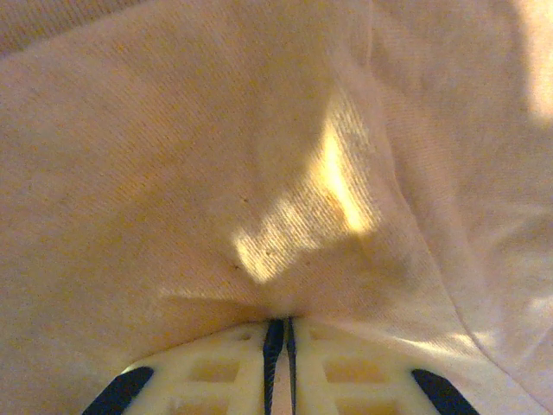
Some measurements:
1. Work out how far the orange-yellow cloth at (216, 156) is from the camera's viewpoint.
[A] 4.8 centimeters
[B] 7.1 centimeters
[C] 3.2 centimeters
B
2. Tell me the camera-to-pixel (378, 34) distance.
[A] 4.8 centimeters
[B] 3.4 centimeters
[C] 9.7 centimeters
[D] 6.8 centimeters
D
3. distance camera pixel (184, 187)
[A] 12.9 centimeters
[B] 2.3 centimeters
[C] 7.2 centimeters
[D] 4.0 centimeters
C
